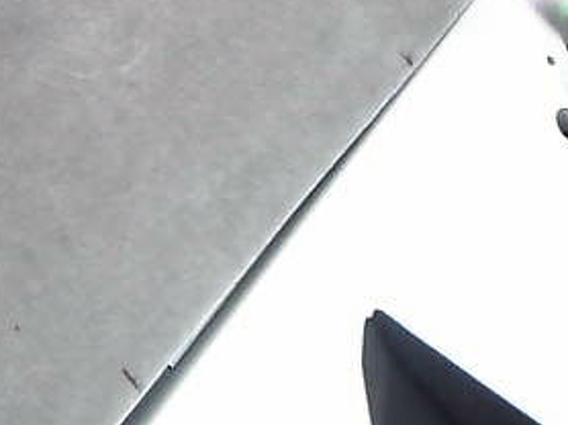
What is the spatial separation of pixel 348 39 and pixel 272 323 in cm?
14.9

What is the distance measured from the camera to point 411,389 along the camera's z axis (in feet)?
0.340

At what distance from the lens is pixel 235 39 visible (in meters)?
0.409

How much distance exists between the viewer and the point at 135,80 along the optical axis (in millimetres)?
374

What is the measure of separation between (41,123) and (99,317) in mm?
77

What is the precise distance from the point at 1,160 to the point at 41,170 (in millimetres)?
16

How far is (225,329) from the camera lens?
36.6 centimetres

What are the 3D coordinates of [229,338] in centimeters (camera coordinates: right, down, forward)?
(-2.1, 4.8, 36.6)

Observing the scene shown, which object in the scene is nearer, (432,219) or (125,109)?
(125,109)

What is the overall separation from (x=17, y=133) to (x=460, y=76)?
241 millimetres

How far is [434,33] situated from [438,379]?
39.7 centimetres

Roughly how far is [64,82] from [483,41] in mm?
242

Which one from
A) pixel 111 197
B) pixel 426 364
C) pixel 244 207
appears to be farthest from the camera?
pixel 244 207

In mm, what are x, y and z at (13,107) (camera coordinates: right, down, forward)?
(-102, -39, 340)

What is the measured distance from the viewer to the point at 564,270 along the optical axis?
48.0cm

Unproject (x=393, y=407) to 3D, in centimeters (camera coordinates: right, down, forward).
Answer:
(1.2, 2.2, 11.0)

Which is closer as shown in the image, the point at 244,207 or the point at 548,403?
the point at 244,207

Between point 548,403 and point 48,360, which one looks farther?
point 548,403

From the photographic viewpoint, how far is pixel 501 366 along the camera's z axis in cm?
43.9

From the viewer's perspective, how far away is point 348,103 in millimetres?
435

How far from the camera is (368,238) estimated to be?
0.419 meters

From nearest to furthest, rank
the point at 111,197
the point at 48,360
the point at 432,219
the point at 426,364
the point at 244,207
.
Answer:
1. the point at 426,364
2. the point at 48,360
3. the point at 111,197
4. the point at 244,207
5. the point at 432,219

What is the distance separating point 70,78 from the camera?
0.357 m
